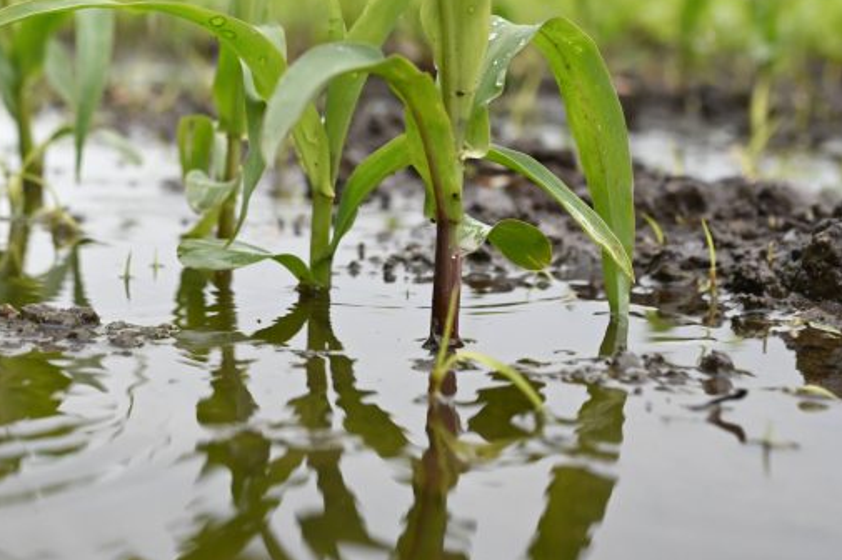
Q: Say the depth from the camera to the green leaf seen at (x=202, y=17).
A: Looks like 0.623 m.
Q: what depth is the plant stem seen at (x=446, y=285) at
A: It's about 0.632 m away.
